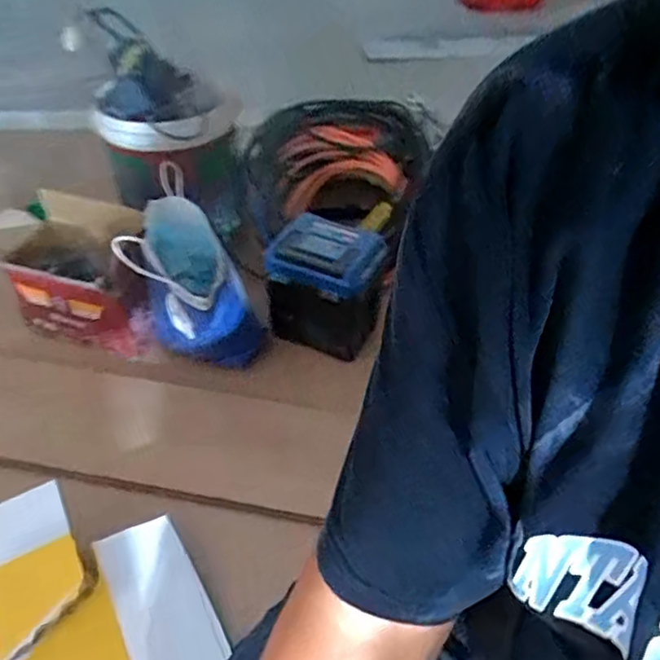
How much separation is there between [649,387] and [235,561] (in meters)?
0.75

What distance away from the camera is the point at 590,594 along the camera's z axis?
0.857 feet

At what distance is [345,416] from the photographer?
100.3 centimetres

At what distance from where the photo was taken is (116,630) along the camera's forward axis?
767 millimetres

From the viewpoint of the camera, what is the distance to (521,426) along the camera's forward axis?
0.777ft

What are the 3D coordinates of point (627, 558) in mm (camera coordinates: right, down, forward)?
(120, 92, 241)

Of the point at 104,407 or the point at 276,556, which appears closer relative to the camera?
the point at 276,556

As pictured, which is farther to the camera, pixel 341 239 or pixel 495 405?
pixel 341 239

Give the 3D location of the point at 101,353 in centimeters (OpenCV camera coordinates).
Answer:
(-43.5, 4.4, 113.8)

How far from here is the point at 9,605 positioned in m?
0.77

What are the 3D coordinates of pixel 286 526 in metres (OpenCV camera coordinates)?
(-0.065, 0.292, 0.887)

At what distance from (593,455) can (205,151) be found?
1154 mm

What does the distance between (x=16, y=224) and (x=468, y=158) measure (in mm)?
1097

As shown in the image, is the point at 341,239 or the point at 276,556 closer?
the point at 276,556

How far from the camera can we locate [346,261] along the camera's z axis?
3.473 ft

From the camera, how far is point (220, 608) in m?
0.82

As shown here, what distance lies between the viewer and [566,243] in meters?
0.21

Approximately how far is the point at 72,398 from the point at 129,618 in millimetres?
484

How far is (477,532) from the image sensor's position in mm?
291

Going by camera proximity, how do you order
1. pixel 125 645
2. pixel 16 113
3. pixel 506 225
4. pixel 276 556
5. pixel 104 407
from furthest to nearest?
1. pixel 16 113
2. pixel 104 407
3. pixel 276 556
4. pixel 125 645
5. pixel 506 225

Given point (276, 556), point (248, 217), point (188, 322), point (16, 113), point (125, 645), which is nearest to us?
point (125, 645)

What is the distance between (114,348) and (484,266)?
1.03 meters

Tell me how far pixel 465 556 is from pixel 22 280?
1.02 metres
